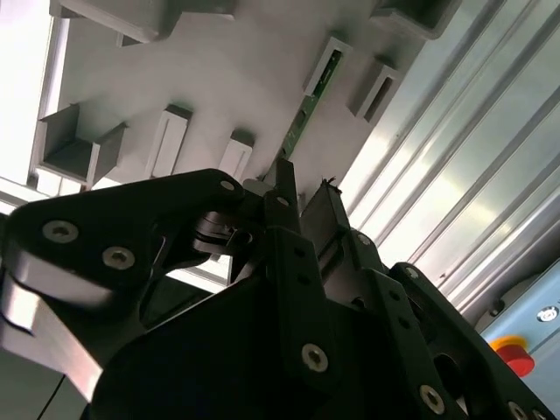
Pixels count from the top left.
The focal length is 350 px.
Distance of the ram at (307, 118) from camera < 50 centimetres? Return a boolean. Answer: True
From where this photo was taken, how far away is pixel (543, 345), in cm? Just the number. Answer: 31.2
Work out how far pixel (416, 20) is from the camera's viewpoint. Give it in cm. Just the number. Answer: 18.1
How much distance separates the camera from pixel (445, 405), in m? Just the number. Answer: 0.066
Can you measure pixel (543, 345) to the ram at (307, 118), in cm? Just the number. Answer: 29.9
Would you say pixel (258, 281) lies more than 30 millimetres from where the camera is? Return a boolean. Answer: True
